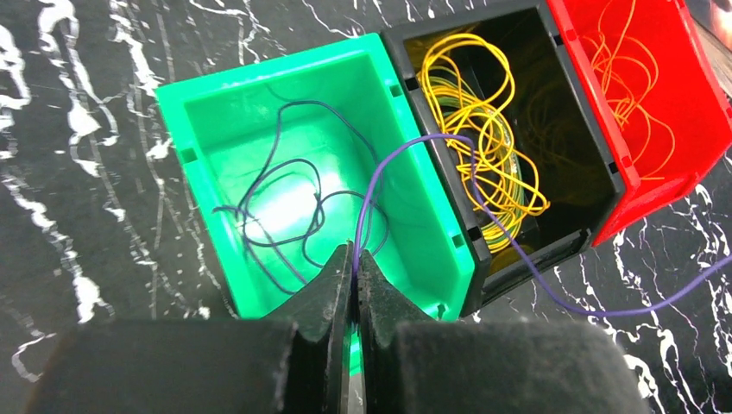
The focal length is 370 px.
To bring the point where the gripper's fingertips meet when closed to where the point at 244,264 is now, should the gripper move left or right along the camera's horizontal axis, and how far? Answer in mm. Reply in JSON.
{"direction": "left", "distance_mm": 51}

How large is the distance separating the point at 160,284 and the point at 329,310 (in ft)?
0.625

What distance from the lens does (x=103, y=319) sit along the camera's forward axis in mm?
223

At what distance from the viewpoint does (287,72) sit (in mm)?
188

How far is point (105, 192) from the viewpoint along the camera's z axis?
0.761ft

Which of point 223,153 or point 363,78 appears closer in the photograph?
point 363,78

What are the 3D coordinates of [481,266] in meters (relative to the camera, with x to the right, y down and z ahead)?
(0.066, 0.031, 0.203)

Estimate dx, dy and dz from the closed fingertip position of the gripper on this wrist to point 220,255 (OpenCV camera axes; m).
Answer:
(-0.061, 0.003, 0.021)

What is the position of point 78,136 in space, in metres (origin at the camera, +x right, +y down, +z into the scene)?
(-0.177, -0.047, 0.232)

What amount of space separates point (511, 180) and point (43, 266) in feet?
1.034

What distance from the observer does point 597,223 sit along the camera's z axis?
10.03 inches

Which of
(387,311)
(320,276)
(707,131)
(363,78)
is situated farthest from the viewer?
(707,131)

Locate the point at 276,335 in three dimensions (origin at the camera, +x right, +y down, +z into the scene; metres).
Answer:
(-0.008, 0.012, 0.036)

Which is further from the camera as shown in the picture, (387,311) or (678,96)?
(678,96)

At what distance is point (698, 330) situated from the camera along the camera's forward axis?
33.7 cm

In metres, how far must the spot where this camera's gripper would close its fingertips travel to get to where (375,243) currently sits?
0.119

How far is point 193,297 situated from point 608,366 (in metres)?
0.245

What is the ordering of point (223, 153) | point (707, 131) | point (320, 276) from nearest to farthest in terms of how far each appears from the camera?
point (320, 276), point (223, 153), point (707, 131)

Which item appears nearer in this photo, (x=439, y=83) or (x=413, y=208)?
(x=413, y=208)

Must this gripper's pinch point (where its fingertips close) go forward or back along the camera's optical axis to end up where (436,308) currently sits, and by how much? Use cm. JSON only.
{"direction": "forward", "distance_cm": 8.0}

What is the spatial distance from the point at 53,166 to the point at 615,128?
0.355 meters

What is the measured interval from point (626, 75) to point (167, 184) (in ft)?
1.192

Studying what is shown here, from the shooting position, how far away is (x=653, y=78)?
11.58 inches

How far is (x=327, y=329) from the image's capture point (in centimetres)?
7.1

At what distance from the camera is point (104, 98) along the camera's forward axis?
0.782 ft

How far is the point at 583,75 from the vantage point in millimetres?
236

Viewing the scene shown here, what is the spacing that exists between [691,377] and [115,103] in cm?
51.2
